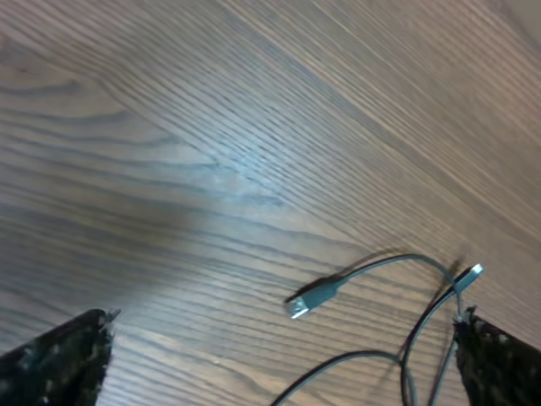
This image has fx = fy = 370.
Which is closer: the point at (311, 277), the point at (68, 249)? the point at (68, 249)
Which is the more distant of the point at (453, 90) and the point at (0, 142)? the point at (453, 90)
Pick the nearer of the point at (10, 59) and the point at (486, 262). the point at (10, 59)
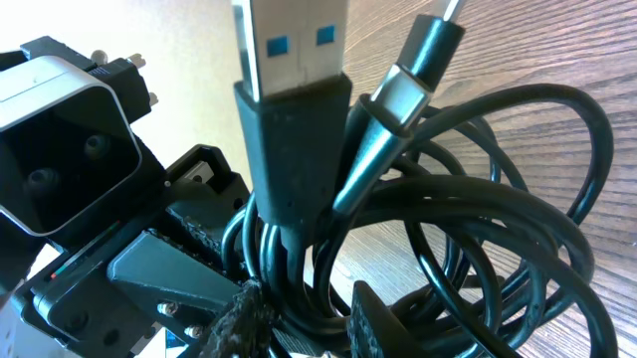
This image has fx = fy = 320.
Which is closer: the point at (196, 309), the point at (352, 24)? the point at (196, 309)
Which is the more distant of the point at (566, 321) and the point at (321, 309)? the point at (566, 321)
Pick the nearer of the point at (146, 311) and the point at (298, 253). the point at (298, 253)
